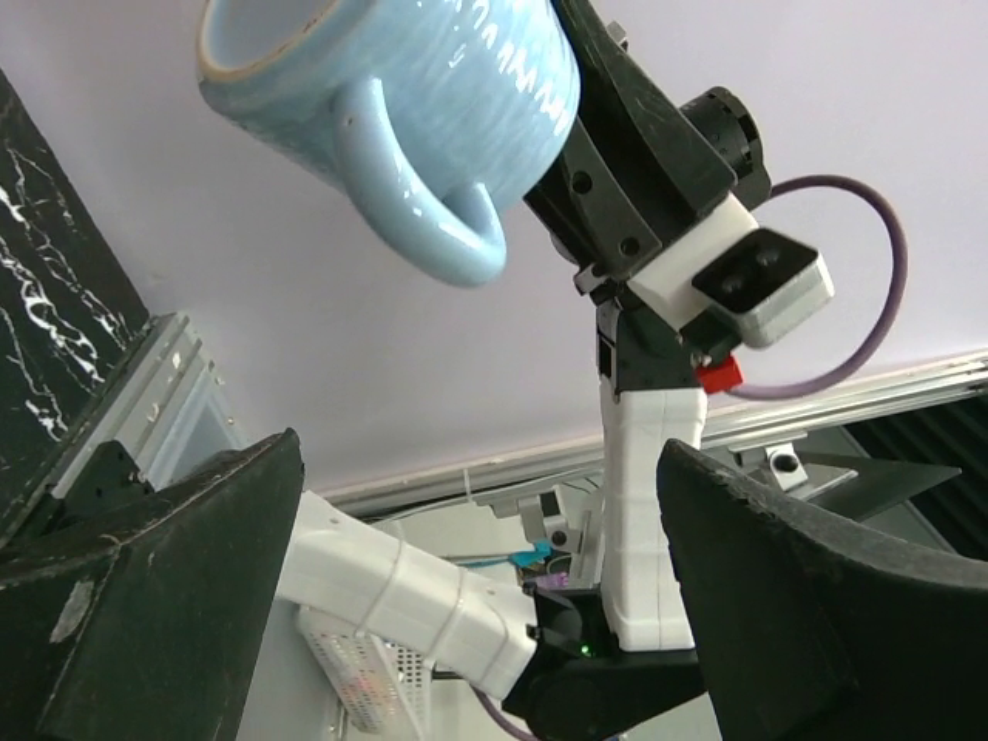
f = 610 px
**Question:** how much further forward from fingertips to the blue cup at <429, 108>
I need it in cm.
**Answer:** 7.6 centimetres

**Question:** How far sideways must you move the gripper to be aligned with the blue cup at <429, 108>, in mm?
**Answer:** left 13 millimetres

